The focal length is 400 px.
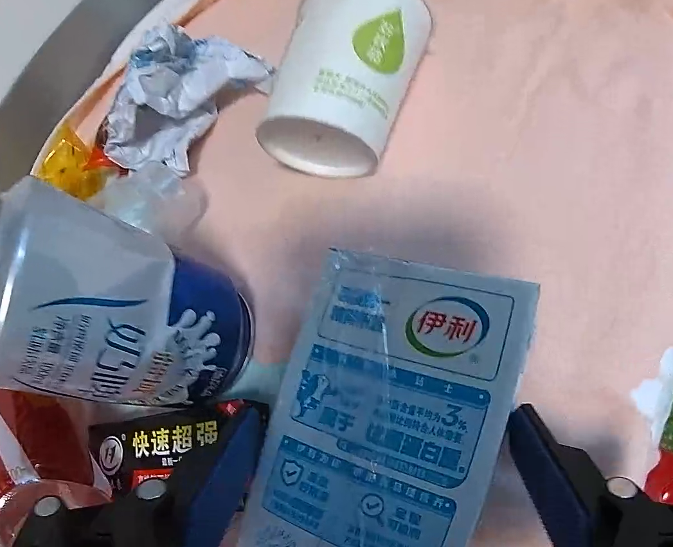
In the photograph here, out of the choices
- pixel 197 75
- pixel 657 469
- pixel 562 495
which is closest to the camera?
pixel 562 495

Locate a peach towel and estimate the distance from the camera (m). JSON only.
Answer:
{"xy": [575, 126], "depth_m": 0.145}

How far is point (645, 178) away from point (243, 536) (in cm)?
20.0

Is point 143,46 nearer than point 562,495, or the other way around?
point 562,495

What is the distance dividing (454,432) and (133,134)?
232 millimetres

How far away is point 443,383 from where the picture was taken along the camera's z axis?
90 mm

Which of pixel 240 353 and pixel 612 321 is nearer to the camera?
pixel 612 321

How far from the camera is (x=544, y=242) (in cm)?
13.5

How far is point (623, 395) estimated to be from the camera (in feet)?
0.342

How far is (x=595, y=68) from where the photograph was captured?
5.92 inches

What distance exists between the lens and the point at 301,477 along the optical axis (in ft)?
0.321

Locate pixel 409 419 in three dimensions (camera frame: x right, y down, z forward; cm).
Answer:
(1.7, 3.6, 9.1)

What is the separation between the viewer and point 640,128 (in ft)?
0.433

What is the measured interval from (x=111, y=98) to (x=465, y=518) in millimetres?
431

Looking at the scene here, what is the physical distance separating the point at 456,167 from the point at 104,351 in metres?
0.150

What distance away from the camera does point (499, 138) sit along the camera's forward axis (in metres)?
0.158

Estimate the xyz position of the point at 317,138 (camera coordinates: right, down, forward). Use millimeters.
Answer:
(-9, -57, 160)

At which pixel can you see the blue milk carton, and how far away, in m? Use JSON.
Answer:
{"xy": [390, 436], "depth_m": 0.092}

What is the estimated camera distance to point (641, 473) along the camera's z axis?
0.312ft
